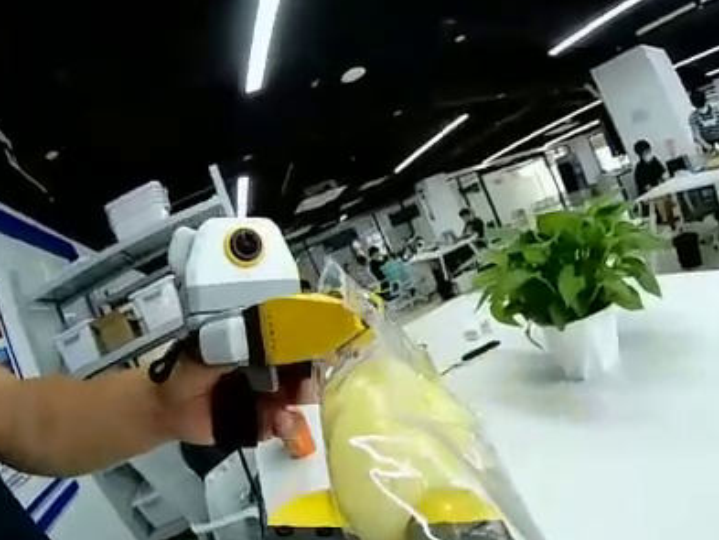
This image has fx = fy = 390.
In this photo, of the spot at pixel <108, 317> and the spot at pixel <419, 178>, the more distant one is the spot at pixel <419, 178>.
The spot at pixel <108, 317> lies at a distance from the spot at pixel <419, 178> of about 515 cm.
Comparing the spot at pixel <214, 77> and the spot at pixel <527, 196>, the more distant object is the spot at pixel <527, 196>.
